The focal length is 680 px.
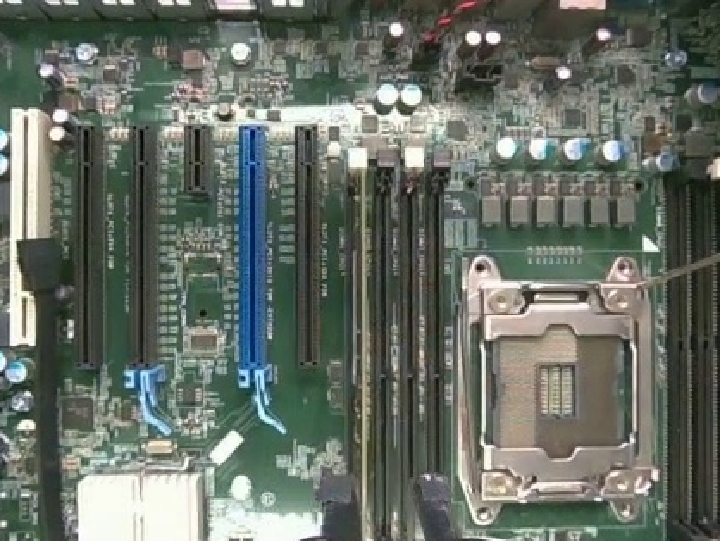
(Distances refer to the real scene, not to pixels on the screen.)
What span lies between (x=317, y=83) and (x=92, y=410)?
0.497 ft

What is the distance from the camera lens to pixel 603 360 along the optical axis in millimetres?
264

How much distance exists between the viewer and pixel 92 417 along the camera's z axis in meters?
0.253

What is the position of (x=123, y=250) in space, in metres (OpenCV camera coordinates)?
(-0.090, -0.008, 0.255)

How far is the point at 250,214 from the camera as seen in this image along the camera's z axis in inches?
9.92

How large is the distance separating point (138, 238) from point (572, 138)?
0.171 meters

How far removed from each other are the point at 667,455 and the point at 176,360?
0.194 meters

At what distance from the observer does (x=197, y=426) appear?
0.256 m

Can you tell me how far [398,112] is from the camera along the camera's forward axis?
263 millimetres

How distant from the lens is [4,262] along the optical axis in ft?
0.827

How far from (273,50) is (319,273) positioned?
8.8cm

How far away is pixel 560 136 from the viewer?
10.52 inches

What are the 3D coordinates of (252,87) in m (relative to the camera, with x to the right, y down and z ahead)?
(-0.042, -0.071, 0.260)

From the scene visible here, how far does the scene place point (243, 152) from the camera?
0.249 meters

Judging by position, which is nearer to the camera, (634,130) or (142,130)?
(142,130)

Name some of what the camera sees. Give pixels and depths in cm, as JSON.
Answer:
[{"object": "motherboard", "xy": [223, 335], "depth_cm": 25.7}]
